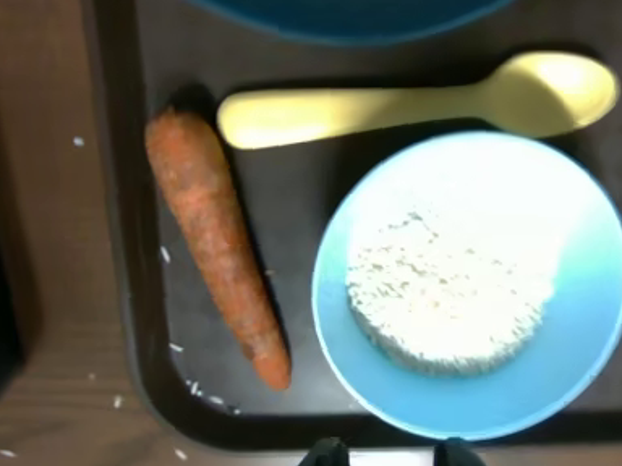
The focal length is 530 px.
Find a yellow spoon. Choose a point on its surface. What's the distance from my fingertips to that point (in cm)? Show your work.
Where the fingertips would meet: pixel (380, 465), depth ≈ 9.5 cm
Yellow spoon: pixel (549, 93), depth ≈ 21.2 cm
Ahead = object depth − fingertip depth = 21.2 − 9.5 = 11.7 cm
Right of the fingertips ≈ 6.7 cm
Down from the fingertips ≈ -10.9 cm
Distance = √(ahead² + right² + down²) = √(11.7² + 6.7² + (-10.9)²) = 17.3 cm
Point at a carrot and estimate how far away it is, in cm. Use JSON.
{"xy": [182, 143], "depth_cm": 19.3}
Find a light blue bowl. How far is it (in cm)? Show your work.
Position in the image: (485, 406)
Edge pixels: (472, 133), (472, 439)
Size in the image = 439 − 133 = 306 px
True size ≈ 11.9 cm
Distance = focal length × true size ÷ size in the image = 530 × 11.9 ÷ 306 = 20.6 cm
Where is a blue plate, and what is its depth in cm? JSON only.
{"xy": [370, 16], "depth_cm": 18.1}
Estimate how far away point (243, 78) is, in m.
0.21
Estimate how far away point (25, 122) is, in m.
0.21
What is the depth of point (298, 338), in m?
0.24
